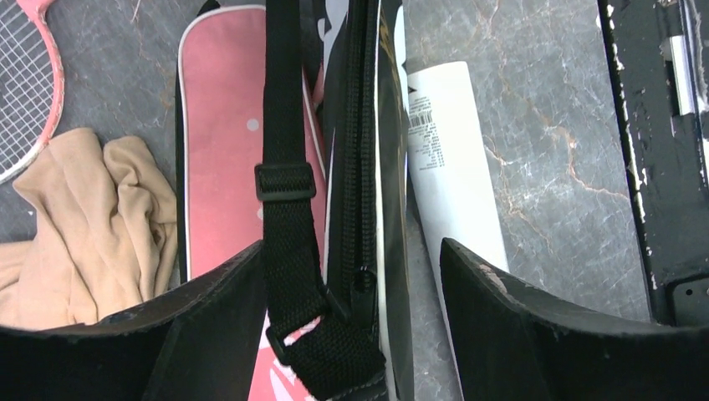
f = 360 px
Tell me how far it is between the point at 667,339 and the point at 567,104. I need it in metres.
The distance is about 0.344 m.
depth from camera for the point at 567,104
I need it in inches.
Depth: 13.0 in.
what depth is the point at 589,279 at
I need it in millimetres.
The camera is 354 mm from the point at 589,279.
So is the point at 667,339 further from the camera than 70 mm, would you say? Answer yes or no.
No.
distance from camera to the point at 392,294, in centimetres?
Looks like 11.9 cm.
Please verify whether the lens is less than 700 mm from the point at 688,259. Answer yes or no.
Yes.
